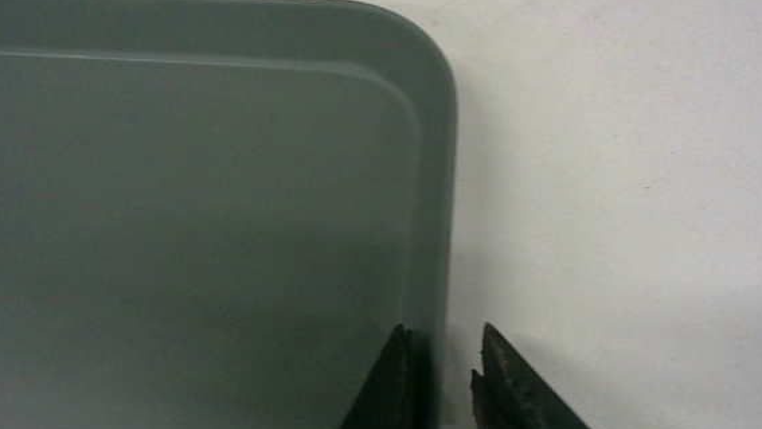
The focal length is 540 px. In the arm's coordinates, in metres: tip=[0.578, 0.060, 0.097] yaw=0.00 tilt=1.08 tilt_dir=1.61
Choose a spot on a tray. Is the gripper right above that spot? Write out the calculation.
Tray: pixel (202, 182)
Going straight down, the gripper lands at: (439, 341)
Error right in the image ≈ -0.058 m
Error up in the image ≈ 0.043 m
Image right, in the arm's axes = (cos(yaw), sin(yaw)) = (cos(0.00), sin(0.00)) = (1.000, 0.000)
Image up, in the arm's axes = (-sin(yaw), cos(yaw)) = (0.000, 1.000)
Move = error right × image right + error up × image up = -0.058 × (1.000, 0.000) + 0.043 × (0.000, 1.000) = (-0.058, 0.043) m
Target = tip + move = (0.578, 0.060) + (-0.058, 0.043) = (0.520, 0.103) m
Distance to move = √((-0.058)² + 0.043²) = 0.072 m
Lined up (within 0.02 m)? 0.072 ≥ 0.02, so no
